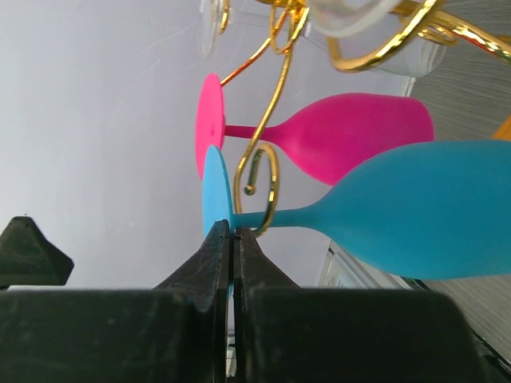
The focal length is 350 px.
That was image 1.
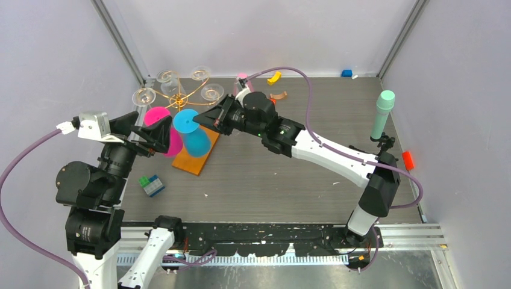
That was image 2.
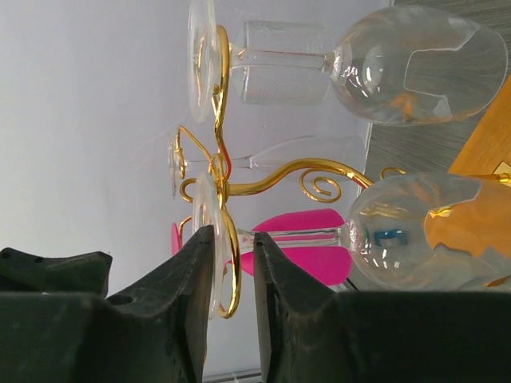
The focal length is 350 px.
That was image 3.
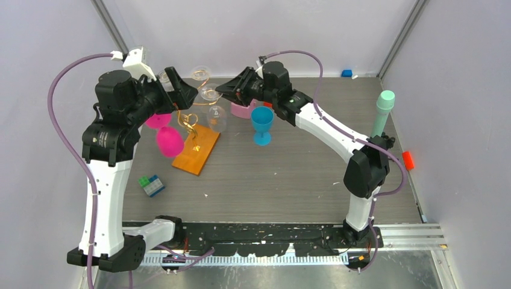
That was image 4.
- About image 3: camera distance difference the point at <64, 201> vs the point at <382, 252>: 39.6 cm.
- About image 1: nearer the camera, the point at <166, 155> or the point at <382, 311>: The point at <382, 311>.
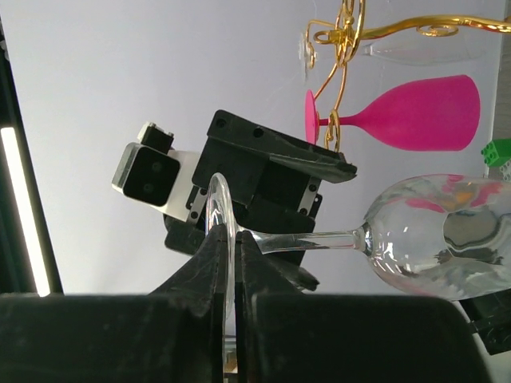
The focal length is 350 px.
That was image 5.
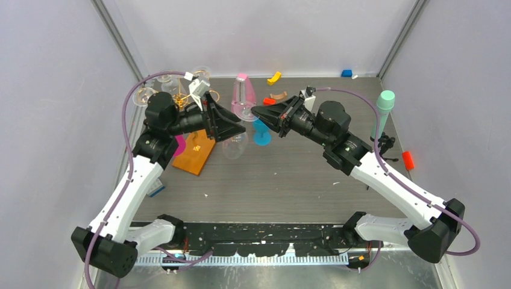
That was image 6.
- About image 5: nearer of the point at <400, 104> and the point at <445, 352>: The point at <445, 352>.
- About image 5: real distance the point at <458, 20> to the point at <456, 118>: 9.4 cm.
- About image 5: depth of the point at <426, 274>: 17.4 cm.
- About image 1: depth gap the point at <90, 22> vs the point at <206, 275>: 36.0 cm.
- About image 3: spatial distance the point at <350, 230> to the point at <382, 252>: 2.0 cm.
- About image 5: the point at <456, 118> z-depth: 36.2 cm.
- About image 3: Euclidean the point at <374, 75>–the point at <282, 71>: 43.6 cm.
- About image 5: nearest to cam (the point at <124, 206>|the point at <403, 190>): The point at <403, 190>.
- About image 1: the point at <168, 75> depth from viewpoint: 50.5 cm.
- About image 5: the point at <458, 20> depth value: 34.3 cm.
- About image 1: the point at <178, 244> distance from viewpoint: 62.6 cm.
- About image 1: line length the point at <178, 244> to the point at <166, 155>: 17.1 cm.
